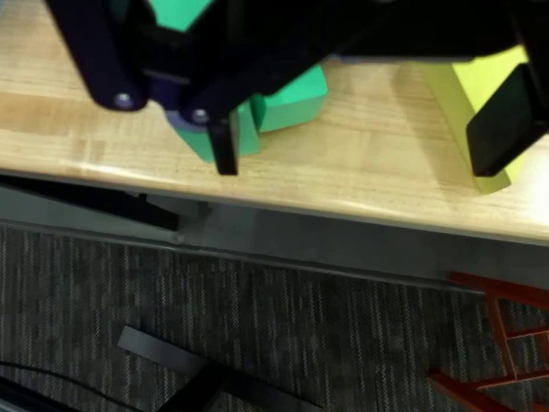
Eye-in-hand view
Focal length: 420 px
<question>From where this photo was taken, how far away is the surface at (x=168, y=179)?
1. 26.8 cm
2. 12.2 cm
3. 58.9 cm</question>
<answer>1</answer>
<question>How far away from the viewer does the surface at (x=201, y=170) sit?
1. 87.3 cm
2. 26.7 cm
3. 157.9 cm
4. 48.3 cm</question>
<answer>2</answer>
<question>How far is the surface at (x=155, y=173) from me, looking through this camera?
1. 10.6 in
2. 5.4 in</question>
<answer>1</answer>
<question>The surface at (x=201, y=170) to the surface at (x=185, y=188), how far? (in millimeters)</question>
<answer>15 mm.</answer>
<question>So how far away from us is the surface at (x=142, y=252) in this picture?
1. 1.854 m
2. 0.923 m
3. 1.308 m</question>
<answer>3</answer>
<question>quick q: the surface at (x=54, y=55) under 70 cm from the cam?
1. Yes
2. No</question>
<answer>1</answer>
